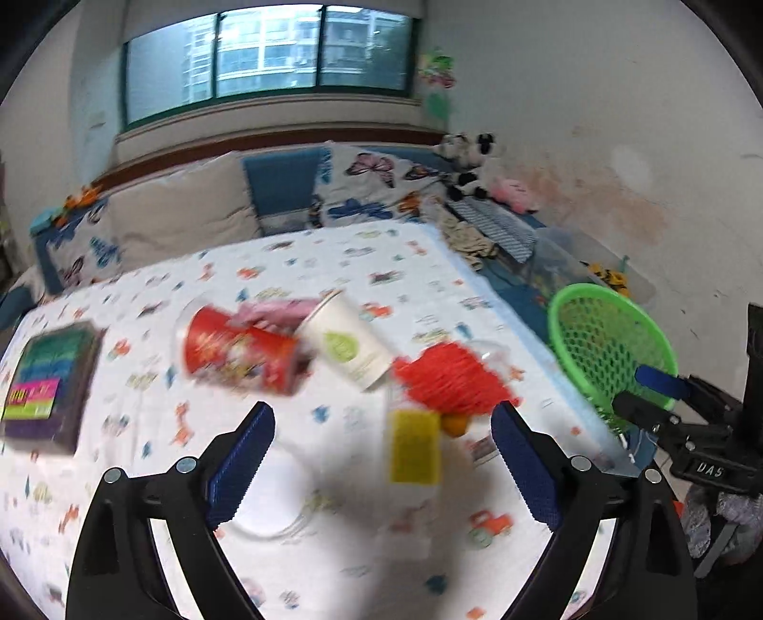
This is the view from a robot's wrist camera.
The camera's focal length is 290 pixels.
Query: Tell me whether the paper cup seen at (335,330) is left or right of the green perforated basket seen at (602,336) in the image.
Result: Left.
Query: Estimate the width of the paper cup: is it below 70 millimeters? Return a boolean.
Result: True
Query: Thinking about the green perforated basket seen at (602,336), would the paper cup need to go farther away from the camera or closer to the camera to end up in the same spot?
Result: Farther.
